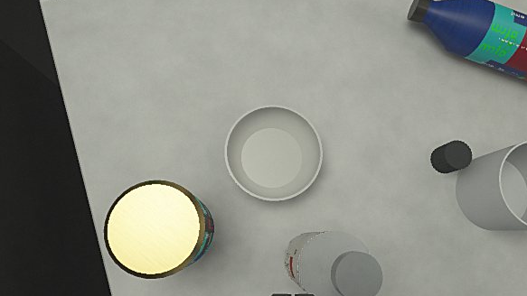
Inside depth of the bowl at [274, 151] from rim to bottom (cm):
2.9
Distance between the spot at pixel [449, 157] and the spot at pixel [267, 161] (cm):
19.7
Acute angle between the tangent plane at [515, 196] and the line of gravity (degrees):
90
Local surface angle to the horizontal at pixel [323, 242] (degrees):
66
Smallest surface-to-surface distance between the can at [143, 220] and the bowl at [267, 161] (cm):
3.7
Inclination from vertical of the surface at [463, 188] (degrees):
1
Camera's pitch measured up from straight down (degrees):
13
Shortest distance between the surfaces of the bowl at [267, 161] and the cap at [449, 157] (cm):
13.4
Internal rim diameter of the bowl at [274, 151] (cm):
9.5
